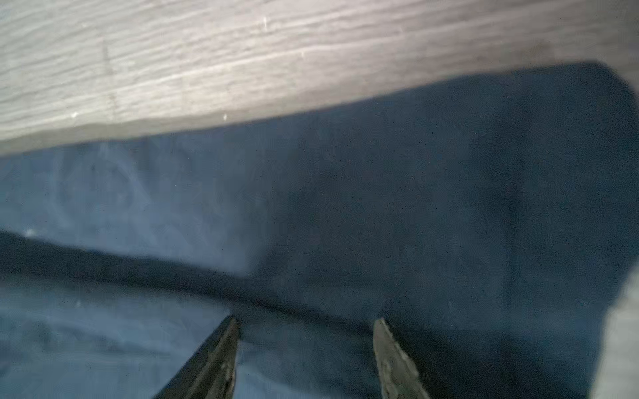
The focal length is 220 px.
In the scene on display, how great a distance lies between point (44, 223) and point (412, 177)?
0.19 m

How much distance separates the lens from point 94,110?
11.7cm

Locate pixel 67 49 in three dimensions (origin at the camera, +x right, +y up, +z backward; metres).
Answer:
(-0.127, 0.074, -0.117)

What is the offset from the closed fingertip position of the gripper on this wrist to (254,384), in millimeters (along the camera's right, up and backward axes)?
(-25, -31, -11)

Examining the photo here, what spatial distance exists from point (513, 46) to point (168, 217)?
0.16 metres

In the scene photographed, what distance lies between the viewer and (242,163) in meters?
0.10

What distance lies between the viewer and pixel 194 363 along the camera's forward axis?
6.7cm

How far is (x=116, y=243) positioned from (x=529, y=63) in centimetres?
19.2

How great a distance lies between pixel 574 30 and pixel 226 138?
13.5 cm

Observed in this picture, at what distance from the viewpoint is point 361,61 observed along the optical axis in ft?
0.30

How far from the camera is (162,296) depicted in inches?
4.32

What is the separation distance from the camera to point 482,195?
0.279ft

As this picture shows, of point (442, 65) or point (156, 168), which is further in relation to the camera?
point (156, 168)

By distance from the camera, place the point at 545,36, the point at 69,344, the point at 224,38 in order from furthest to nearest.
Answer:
the point at 69,344 > the point at 224,38 > the point at 545,36

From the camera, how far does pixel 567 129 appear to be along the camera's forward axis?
0.255 feet

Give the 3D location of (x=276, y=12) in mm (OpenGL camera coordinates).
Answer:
(-14, 75, -95)

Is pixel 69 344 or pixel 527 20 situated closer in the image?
pixel 527 20

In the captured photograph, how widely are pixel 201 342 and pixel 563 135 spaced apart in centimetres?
16.9

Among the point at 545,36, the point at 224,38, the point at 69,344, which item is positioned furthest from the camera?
the point at 69,344

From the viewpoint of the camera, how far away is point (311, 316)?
9.9 cm

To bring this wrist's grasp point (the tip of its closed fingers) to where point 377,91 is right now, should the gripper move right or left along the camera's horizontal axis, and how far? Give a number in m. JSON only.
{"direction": "right", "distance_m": 0.029}

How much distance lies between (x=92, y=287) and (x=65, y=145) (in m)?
0.07

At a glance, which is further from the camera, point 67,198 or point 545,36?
point 67,198

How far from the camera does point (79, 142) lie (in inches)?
4.71

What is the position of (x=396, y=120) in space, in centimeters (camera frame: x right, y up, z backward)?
(3.5, 3.0, -8.9)

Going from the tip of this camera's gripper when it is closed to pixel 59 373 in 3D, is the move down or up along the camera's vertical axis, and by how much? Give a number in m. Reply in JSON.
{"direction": "down", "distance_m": 0.040}

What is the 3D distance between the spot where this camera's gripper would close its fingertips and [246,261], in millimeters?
38
